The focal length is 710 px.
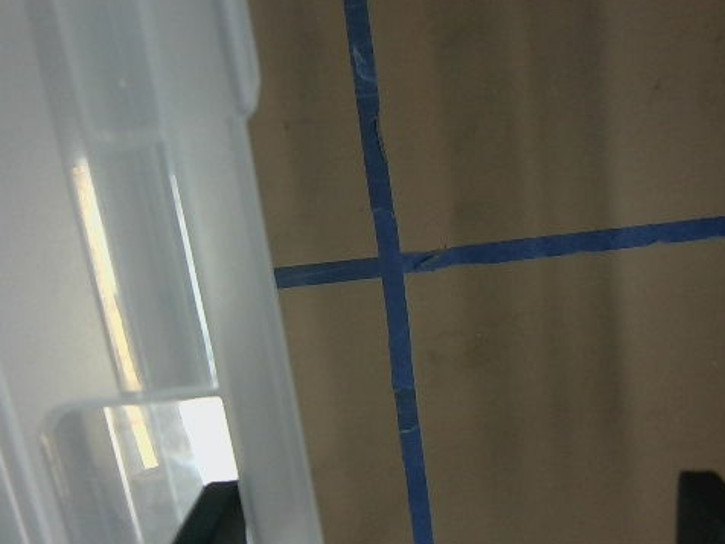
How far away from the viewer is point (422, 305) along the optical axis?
0.329 meters

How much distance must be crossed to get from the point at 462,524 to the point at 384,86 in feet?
0.725

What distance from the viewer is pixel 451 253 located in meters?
0.320

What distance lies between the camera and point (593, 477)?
35.3cm

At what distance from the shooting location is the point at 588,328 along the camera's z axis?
0.329 meters

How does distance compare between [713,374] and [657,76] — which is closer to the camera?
[657,76]

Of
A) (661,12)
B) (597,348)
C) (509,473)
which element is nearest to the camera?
(661,12)

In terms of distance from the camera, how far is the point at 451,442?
13.76 inches

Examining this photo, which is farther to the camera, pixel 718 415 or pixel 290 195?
pixel 718 415

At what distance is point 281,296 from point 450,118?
11.1 centimetres

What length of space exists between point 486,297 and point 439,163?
2.62 inches

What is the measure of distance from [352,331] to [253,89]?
11.8 cm

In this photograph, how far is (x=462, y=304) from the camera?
12.90 inches

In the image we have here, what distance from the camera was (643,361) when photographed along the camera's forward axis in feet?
1.092

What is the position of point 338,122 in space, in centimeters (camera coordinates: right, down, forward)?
(-1.0, -6.5, 30.5)

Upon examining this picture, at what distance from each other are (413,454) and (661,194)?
0.560 ft

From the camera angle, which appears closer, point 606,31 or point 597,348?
point 606,31

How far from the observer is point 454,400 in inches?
13.48

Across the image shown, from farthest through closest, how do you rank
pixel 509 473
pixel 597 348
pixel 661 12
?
pixel 509 473
pixel 597 348
pixel 661 12

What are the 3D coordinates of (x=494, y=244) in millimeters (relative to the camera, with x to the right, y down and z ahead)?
(60, -12, 318)

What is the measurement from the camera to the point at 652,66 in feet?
0.958

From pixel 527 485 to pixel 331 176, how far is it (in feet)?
0.598

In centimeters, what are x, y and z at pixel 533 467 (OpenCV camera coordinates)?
(8.5, 9.7, 35.2)
